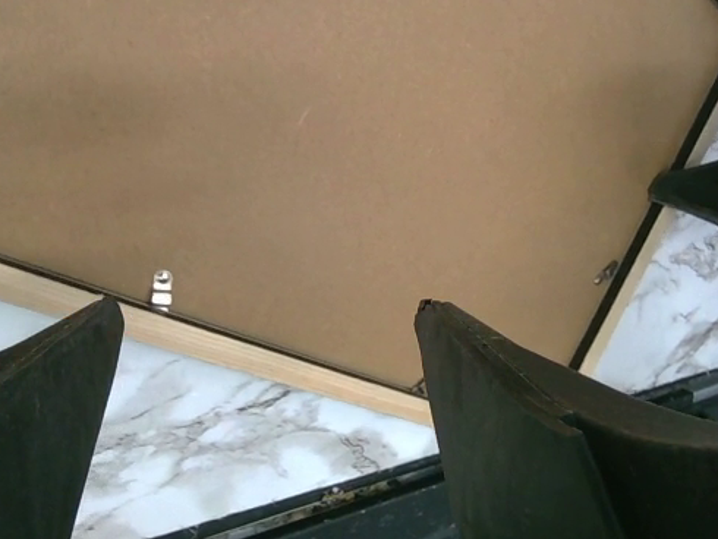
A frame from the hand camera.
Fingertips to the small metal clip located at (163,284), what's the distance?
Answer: around 12.9 cm
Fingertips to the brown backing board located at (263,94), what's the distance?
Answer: around 14.2 cm
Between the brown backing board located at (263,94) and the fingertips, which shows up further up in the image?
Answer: the brown backing board located at (263,94)
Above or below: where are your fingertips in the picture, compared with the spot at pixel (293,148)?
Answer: below
